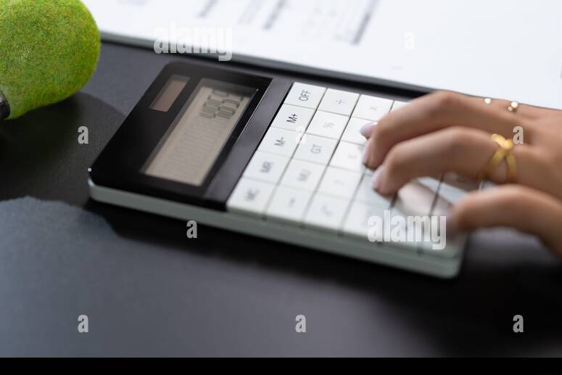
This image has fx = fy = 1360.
**Question:** What length does the calculator seen at (272,168) have, in inches? No need to be exact. Tell me briefly.
**Answer:** In real life, the calculator seen at (272,168) is about 6 inches long.

**Question:** What's the distance from my viewpoint to the calculator seen at (272,168), in inches? No need to be exact. Tell me briefly.
**Answer:** In camera coordinates, the calculator seen at (272,168) has a depth of 22 inches.

